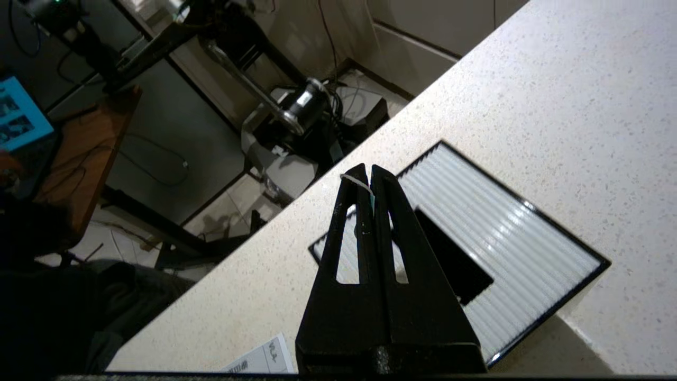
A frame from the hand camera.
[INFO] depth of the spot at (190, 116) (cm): 153
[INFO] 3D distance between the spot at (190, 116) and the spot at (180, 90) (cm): 13
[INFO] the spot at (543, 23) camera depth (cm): 48
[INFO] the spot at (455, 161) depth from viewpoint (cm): 25
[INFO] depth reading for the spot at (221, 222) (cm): 173
